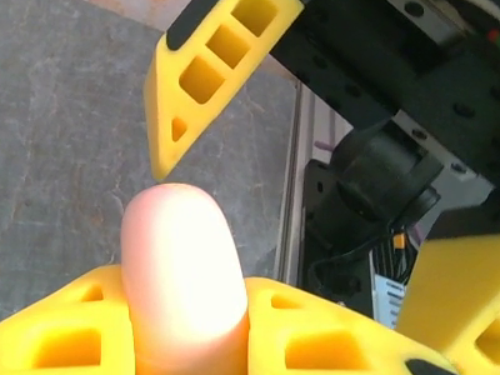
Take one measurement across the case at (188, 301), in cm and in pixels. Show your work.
Real span: about 1.8 cm
Edges: (129, 304), (246, 299)
Span in the image = sqrt((246 - 129)^2 + (304 - 299)^2) = 117 px
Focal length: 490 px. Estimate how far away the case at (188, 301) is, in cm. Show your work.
Distance = focal length * real span / span in the image = 490 * 1.8 / 117 = 7.5 cm
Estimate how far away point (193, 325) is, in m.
0.070
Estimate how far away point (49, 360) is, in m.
0.070
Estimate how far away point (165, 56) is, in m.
0.137
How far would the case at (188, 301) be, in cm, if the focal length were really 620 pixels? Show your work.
Distance = focal length * real span / span in the image = 620 * 1.8 / 117 = 9.5 cm
